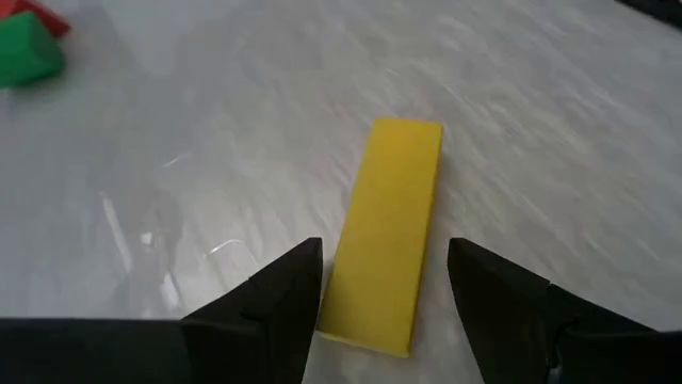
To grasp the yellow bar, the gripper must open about 24mm.
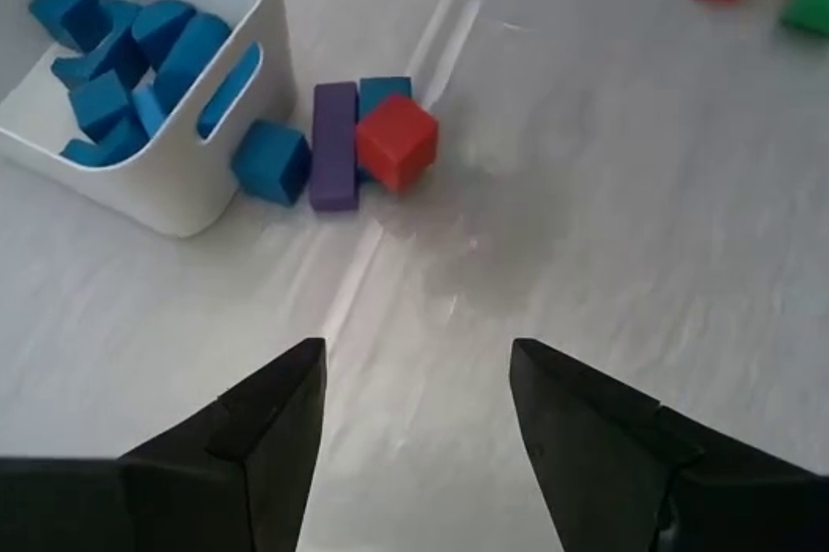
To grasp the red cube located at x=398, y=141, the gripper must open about 41mm.
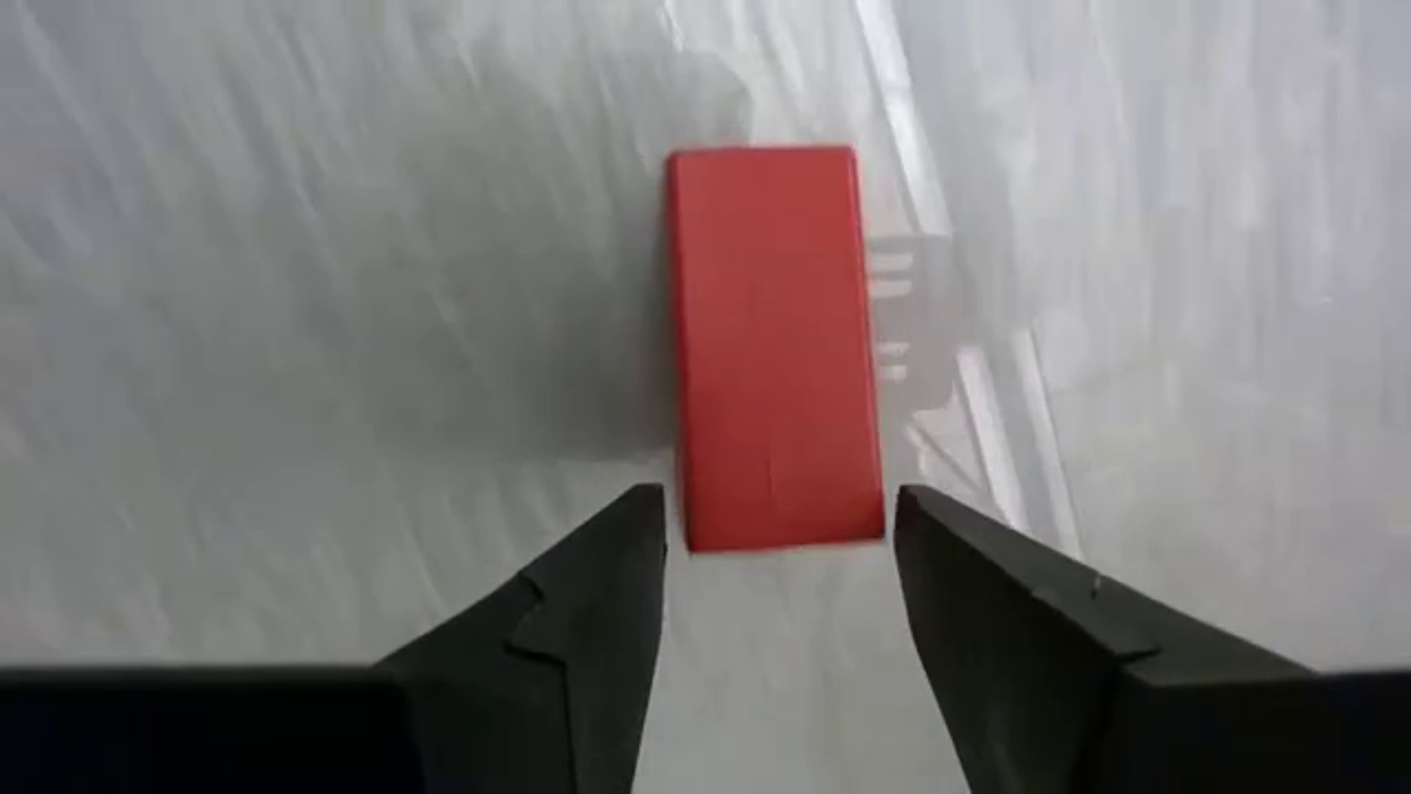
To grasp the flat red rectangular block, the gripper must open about 27mm.
